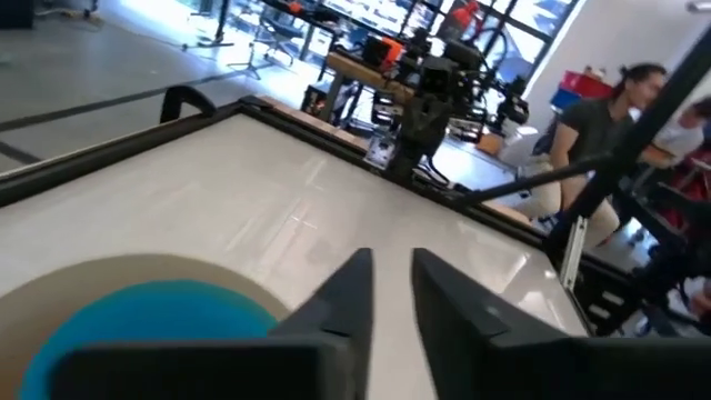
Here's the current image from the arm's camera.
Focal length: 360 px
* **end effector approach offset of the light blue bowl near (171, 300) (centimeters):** 8
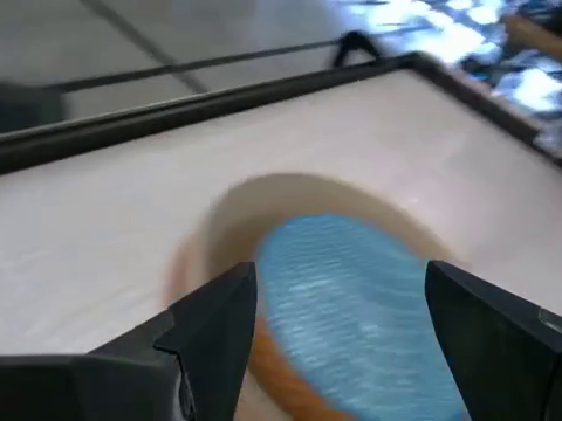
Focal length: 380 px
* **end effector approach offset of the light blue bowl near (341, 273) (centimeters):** 7
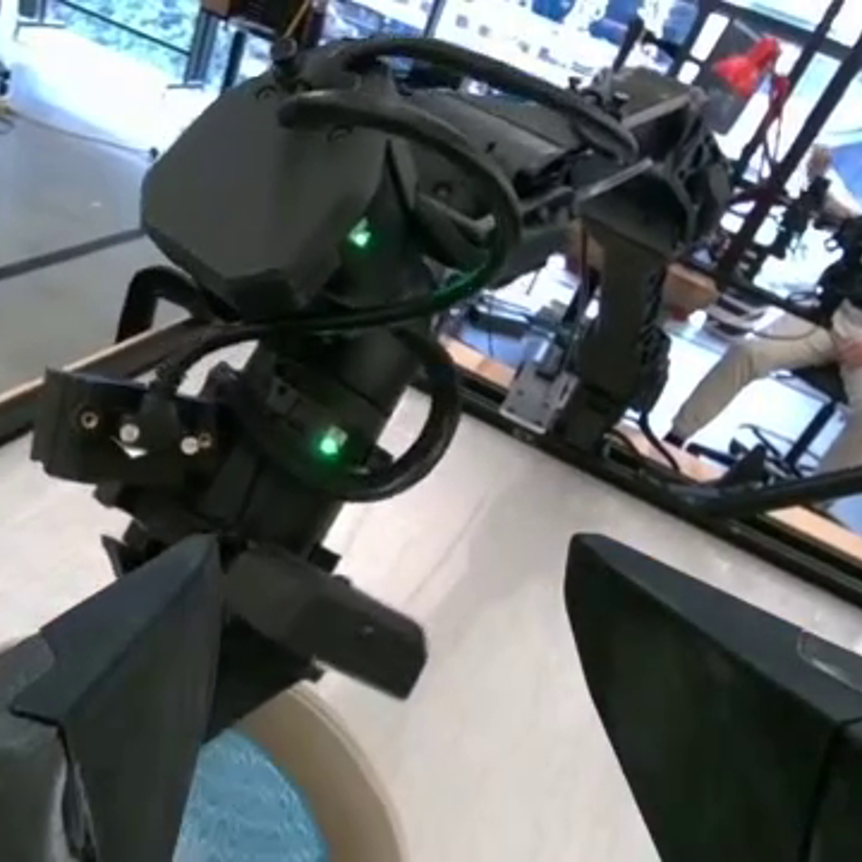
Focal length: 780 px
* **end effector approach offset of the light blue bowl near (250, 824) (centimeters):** 10
